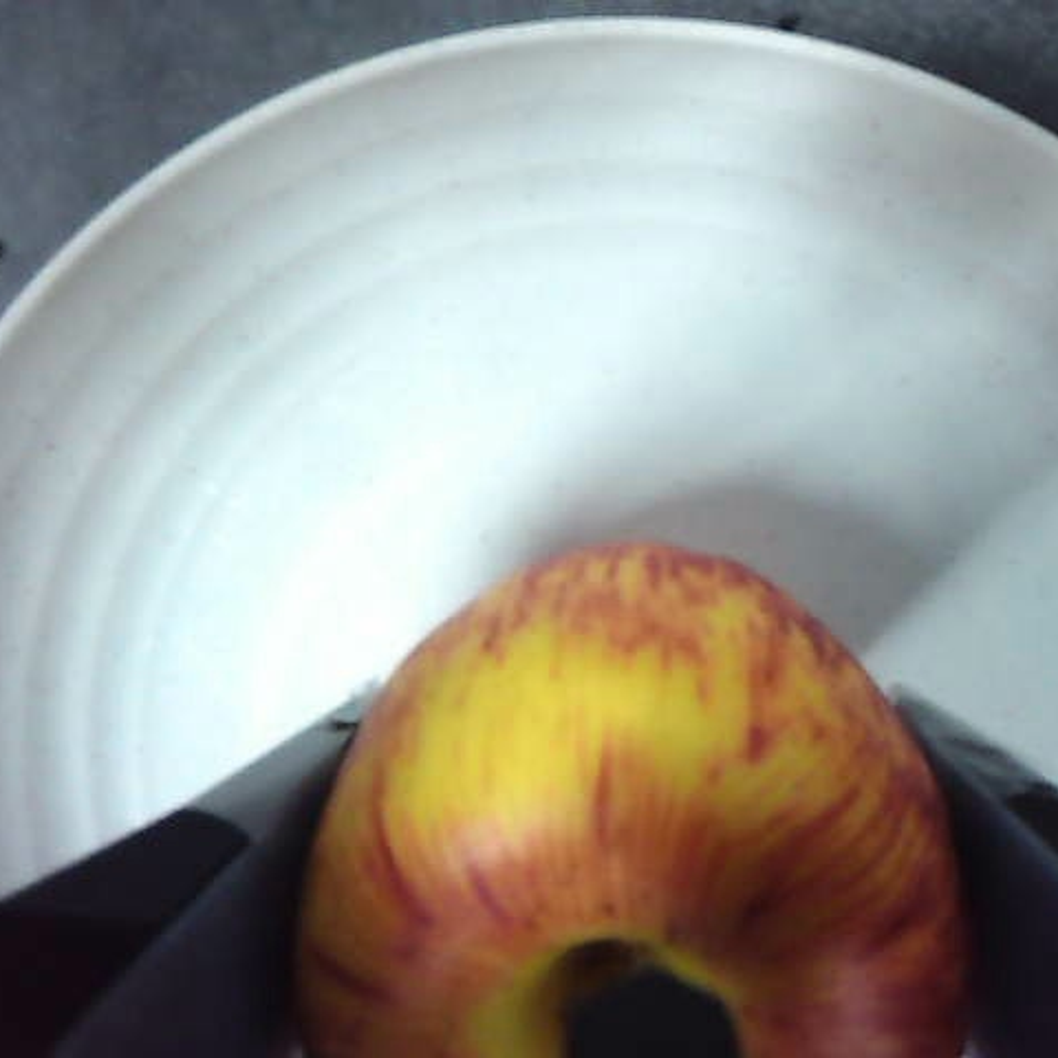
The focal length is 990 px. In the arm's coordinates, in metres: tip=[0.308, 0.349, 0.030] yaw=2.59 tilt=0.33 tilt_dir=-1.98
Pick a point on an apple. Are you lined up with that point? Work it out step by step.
Apple: at (631, 884)
Where the gripper would land: (636, 718)
Error right in the image ≈ 0.002 m
Error up in the image ≈ 0.000 m
Image right, in the arm's axes = (cos(yaw), sin(yaw)) = (cos(2.59), sin(2.59)) = (-0.852, 0.524)
Image up, in the arm's axes = (-sin(yaw), cos(yaw)) = (-0.524, -0.852)
Move = error right × image right + error up × image up = 0.002 × (-0.852, 0.524) + 0.000 × (-0.524, -0.852) = (-0.002, 0.001) m
New position = tip + move = (0.308, 0.349) + (-0.002, 0.001) = (0.306, 0.350) m
Distance to move = √((-0.002)² + 0.001²) = 0.002 m
Lined up (within 0.02 m)? 0.002 < 0.02, so yes
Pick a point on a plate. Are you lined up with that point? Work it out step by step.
Plate: at (358, 331)
Where the gripper would land: (636, 718)
Error right in the image ≈ -0.037 m
Error up in the image ≈ 0.051 m
Image right, in the arm's axes = (cos(yaw), sin(yaw)) = (cos(2.59), sin(2.59)) = (-0.852, 0.524)
Image up, in the arm's axes = (-sin(yaw), cos(yaw)) = (-0.524, -0.852)
Move = error right × image right + error up × image up = -0.037 × (-0.852, 0.524) + 0.051 × (-0.524, -0.852) = (0.005, -0.063) m
New position = tip + move = (0.308, 0.349) + (0.005, -0.063) = (0.313, 0.286) m
Distance to move = √(0.005² + (-0.063)²) = 0.063 m
Lined up (within 0.02 m)? 0.063 ≥ 0.02, so no
